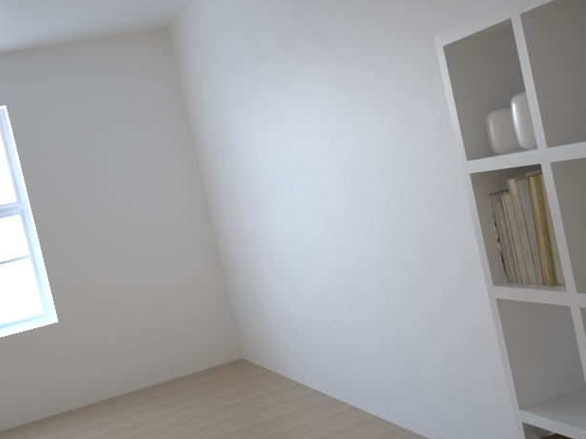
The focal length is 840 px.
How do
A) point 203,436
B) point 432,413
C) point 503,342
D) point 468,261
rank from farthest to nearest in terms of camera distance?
point 203,436, point 432,413, point 468,261, point 503,342

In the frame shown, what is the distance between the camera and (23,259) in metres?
6.66

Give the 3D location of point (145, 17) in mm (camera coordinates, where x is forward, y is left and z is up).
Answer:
(6248, 1100, 1505)

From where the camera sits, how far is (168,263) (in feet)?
22.4

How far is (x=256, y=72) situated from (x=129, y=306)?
8.00 ft

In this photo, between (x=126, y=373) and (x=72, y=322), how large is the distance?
0.59m

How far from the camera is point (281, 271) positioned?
221 inches

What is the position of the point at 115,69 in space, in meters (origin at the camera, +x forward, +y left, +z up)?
(6.70, 1.41, 1.20)

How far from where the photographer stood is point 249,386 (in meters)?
6.00

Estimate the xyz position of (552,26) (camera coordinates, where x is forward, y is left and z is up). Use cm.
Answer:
(230, -71, 53)

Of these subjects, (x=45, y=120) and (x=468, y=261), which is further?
(x=45, y=120)

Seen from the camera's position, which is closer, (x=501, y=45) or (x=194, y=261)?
(x=501, y=45)

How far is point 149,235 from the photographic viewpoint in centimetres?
676

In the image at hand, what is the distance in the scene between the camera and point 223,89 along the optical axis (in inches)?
231

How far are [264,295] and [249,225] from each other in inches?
20.5

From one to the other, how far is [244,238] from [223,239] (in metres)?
0.56

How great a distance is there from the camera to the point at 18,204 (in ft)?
21.8

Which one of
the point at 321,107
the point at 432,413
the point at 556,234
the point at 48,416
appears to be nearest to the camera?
the point at 556,234

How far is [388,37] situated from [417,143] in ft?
1.57

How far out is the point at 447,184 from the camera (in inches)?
136

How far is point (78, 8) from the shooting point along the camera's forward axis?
5.55 m

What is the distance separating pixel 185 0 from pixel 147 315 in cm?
249

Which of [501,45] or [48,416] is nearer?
[501,45]
